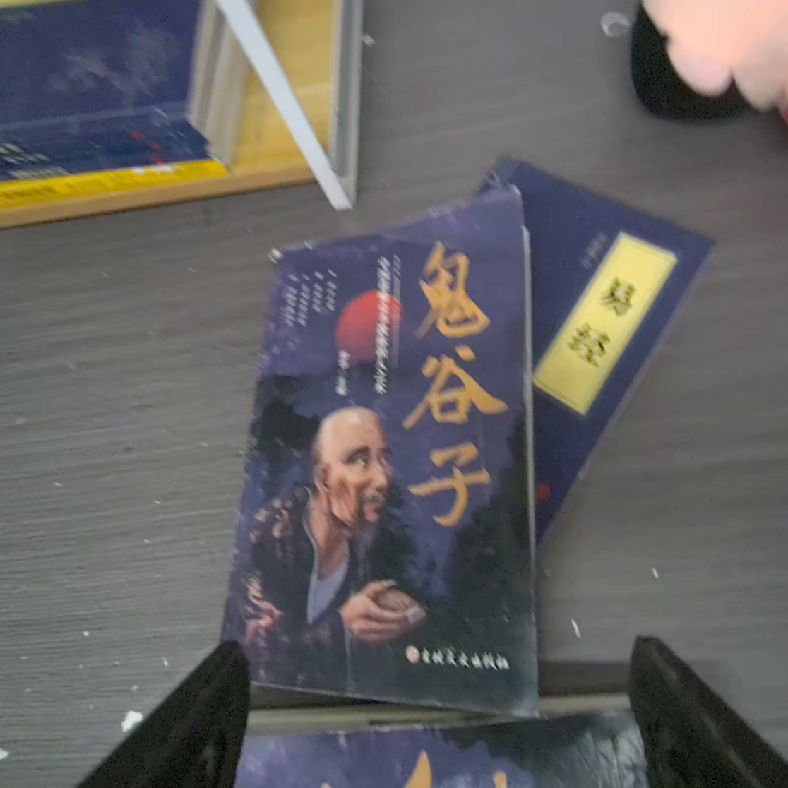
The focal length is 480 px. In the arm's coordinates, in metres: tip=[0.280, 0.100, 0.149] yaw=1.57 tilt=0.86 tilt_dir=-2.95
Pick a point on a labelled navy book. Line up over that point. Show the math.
Labelled navy book: at (607, 320)
Going straight down, the gripper lands at: (492, 622)
Gap right in the image ~ 0.063 m
Gap up in the image ~ 0.130 m
Image right, in the arm's axes = (cos(yaw), sin(yaw)) = (cos(1.57), sin(1.57)) = (0.001, 1.000)
Image up, in the arm's axes = (-sin(yaw), cos(yaw)) = (-1.000, 0.001)
Move = gap right * image right + gap up * image up = 0.063 * (0.001, 1.000) + 0.130 * (-1.000, 0.001) = (-0.130, 0.063) m
Target = tip + move = (0.280, 0.100) + (-0.130, 0.063) = (0.150, 0.163) m
Distance to move = sqrt((-0.130)**2 + 0.063**2) = 0.144 m
Lined up before moving (within 0.02 m)? 0.144 >= 0.02, so no
